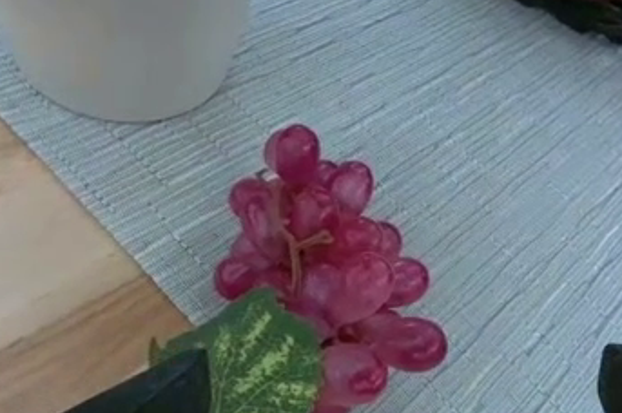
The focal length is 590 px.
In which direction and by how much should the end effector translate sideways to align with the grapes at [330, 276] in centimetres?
left 1.7 cm
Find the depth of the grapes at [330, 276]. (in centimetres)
17.6 cm
